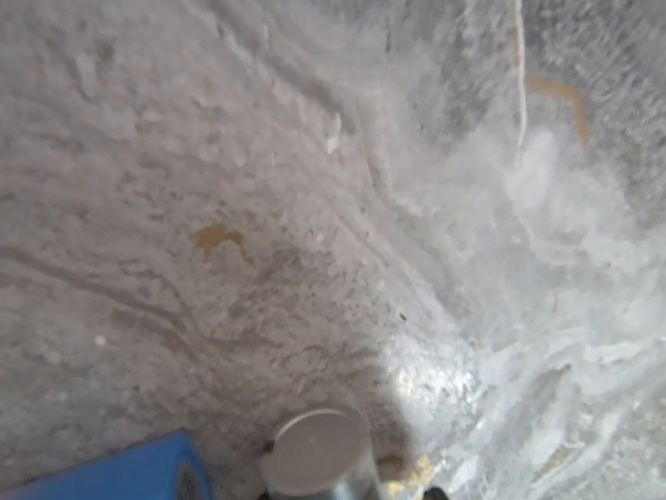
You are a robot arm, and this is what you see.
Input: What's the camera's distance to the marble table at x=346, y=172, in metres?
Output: In this image, the depth of the marble table at x=346, y=172 is roughly 0.075 m.
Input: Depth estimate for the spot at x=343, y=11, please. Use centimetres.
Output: The spot at x=343, y=11 is at a depth of 6.8 cm.
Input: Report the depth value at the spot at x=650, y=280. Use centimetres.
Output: The estimated depth of the spot at x=650, y=280 from the camera is 9.4 cm.
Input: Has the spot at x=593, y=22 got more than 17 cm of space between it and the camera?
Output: No
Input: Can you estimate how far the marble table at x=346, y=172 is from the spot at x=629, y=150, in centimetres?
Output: From the spot at x=629, y=150 to the marble table at x=346, y=172 it is 6.3 cm.
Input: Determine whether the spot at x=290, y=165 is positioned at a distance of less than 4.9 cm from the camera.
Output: No
